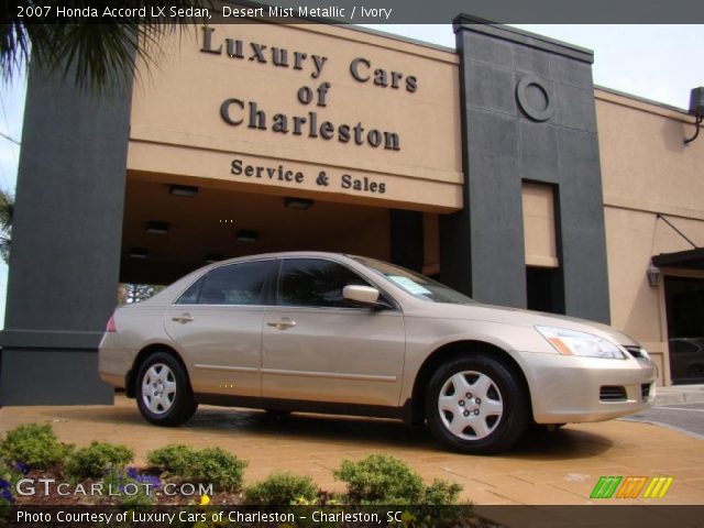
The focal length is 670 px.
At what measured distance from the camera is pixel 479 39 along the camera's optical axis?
37.7 ft

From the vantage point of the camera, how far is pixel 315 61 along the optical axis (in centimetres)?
1027

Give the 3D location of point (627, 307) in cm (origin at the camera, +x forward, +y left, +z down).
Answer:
(1248, -514, 81)

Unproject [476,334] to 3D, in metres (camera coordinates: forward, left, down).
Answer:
(4.60, -0.86, 0.49)

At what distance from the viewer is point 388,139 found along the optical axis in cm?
1056

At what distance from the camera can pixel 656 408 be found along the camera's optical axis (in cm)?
849

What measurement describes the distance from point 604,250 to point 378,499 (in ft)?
33.7

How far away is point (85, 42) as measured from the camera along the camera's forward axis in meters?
4.55

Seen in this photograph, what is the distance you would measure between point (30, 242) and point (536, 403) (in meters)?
6.22

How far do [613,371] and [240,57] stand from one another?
7304 millimetres

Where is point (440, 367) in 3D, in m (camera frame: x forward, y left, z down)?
(4.71, -0.62, 0.73)

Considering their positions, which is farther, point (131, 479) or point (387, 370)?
point (387, 370)

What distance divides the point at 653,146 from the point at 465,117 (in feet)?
15.4

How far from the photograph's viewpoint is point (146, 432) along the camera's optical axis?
542 centimetres

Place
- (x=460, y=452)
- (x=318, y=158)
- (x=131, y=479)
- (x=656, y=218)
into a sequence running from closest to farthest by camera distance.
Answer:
(x=131, y=479) → (x=460, y=452) → (x=318, y=158) → (x=656, y=218)

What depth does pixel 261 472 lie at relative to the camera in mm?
3803

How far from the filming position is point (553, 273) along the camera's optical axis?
11.8m

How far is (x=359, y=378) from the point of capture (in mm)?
4941

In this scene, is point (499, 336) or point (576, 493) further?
point (499, 336)

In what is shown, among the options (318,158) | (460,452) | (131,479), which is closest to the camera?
(131,479)

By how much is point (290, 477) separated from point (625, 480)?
1.96 m

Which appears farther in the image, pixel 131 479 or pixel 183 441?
pixel 183 441

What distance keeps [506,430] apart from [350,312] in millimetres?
1450
